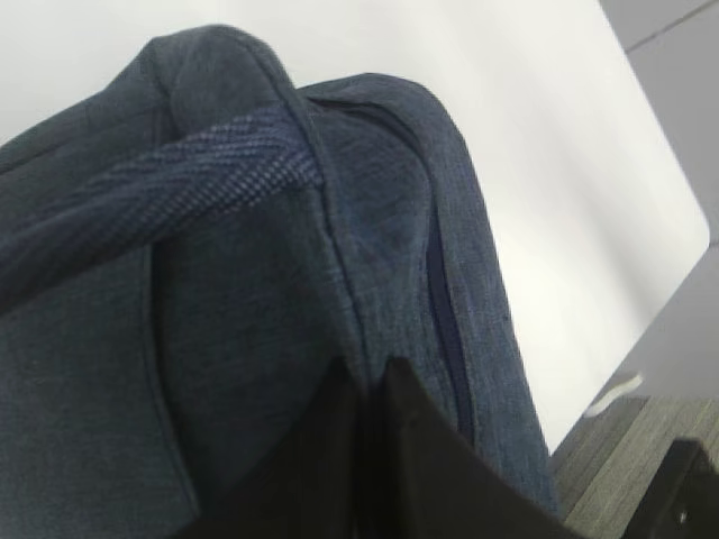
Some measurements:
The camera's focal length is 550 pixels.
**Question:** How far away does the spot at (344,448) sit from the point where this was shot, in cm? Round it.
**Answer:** Approx. 8cm.

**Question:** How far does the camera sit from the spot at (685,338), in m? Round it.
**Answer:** Approx. 0.74m.

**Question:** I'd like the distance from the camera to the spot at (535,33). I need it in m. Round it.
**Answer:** Approx. 0.60m.

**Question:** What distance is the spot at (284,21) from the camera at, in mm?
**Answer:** Approx. 430mm.

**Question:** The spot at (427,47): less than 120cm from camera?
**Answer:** Yep.

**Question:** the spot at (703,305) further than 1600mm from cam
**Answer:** Nope.

